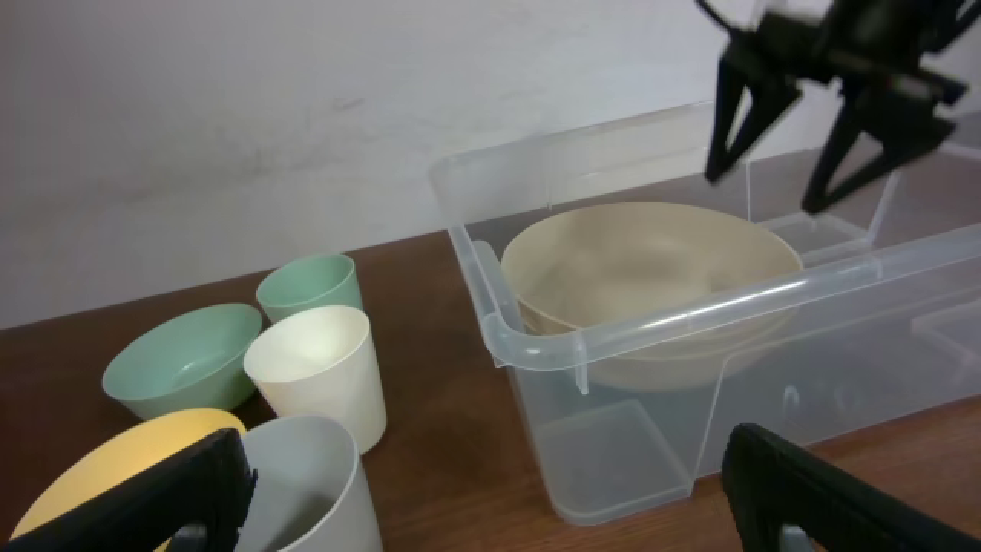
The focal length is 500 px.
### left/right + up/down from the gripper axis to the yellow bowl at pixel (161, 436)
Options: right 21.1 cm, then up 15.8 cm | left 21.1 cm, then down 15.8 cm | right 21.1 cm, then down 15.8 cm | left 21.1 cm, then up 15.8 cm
left 21.1 cm, then down 15.8 cm

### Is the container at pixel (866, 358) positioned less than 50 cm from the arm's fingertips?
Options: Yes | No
Yes

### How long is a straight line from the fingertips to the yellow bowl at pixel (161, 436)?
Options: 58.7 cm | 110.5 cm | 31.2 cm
31.2 cm

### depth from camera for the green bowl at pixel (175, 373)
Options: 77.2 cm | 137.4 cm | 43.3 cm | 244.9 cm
43.3 cm

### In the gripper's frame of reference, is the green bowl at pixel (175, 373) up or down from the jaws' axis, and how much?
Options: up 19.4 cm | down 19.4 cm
down 19.4 cm

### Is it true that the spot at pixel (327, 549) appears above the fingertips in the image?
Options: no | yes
no

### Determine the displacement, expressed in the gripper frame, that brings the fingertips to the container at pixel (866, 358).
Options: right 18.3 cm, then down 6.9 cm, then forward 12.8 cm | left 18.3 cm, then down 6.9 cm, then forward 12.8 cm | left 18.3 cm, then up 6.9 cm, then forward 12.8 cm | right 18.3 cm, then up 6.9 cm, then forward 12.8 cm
right 18.3 cm, then down 6.9 cm, then forward 12.8 cm

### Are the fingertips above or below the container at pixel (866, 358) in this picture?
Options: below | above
below

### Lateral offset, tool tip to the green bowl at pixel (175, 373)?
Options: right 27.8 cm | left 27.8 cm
left 27.8 cm

